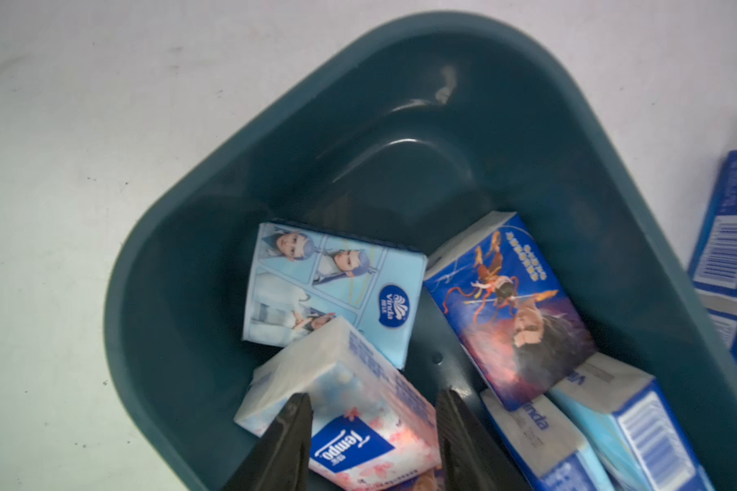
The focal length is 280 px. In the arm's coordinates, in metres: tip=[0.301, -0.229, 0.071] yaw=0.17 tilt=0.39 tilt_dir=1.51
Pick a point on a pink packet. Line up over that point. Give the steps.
Pink packet: pixel (369, 441)
Spot straight below the gripper: (365, 395)
Offset right in the picture: about 0.002 m
Offset up in the picture: about -0.023 m
Picture right, in the arm's axes = (cos(yaw), sin(yaw)) = (cos(0.17), sin(0.17)) = (0.986, 0.169)
Picture up, in the arm's axes = (-sin(yaw), cos(yaw)) = (-0.169, 0.986)
Move = offset right * picture right + offset up * picture up = 0.002 * (0.986, 0.169) + (-0.023) * (-0.169, 0.986) = (0.006, -0.022) m
Goal = tip + move = (0.301, -0.229) + (0.006, -0.022) = (0.307, -0.251) m
Distance to move = sqrt(0.006^2 + (-0.022)^2) = 0.023 m
Lined up before moving (within 0.02 m)? 0.023 >= 0.02, so no
